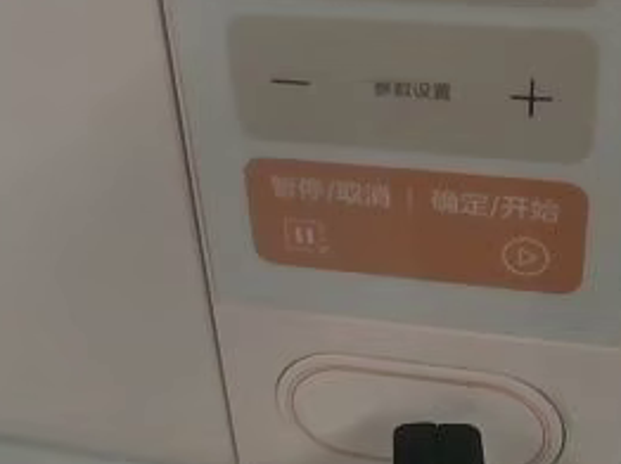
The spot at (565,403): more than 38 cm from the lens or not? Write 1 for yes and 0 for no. 0
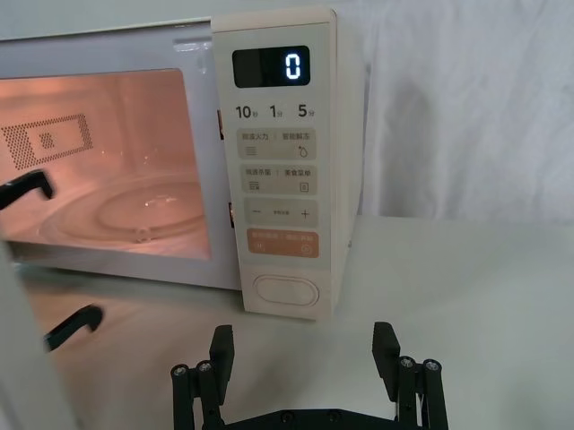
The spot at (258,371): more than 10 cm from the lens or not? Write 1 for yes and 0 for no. 1
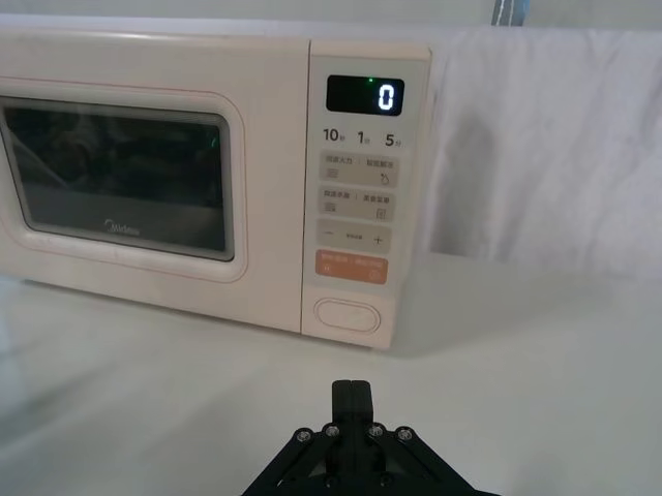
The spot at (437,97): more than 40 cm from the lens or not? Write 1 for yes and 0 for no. 1
